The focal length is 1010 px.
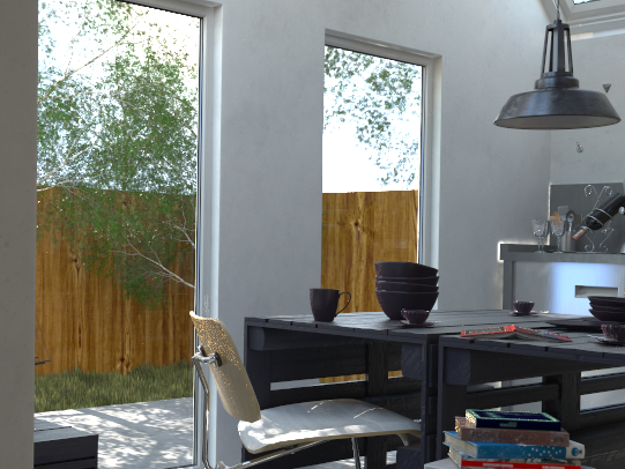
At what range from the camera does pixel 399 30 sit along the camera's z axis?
553 cm

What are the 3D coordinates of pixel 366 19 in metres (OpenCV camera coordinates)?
(0.28, -1.10, 5.32)

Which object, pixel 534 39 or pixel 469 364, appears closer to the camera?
pixel 469 364

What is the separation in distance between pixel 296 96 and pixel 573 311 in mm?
2134

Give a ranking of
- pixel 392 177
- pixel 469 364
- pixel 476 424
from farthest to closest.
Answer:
pixel 392 177, pixel 469 364, pixel 476 424

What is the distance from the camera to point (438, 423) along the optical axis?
3.08 m

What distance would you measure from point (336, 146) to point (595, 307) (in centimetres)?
189

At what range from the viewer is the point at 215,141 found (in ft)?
15.0

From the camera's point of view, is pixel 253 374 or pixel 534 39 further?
pixel 534 39

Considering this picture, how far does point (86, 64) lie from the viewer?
4101mm

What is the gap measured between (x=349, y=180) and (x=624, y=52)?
2.11 m

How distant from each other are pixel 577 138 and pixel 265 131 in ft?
8.45

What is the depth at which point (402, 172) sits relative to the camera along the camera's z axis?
5.68 metres

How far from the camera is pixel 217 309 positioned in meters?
4.54

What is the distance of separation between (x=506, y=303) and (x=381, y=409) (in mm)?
2864

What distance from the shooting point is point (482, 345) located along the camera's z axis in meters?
2.99

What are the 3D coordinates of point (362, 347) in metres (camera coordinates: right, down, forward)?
(0.19, 0.45, 4.10)

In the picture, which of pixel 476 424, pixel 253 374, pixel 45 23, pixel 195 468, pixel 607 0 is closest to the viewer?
pixel 476 424

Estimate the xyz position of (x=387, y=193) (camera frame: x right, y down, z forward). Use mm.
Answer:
(392, -218, 5580)

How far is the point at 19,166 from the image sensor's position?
1713 millimetres

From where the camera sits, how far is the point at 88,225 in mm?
4104

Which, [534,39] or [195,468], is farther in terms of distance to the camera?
[534,39]

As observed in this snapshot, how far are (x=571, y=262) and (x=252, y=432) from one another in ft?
10.1
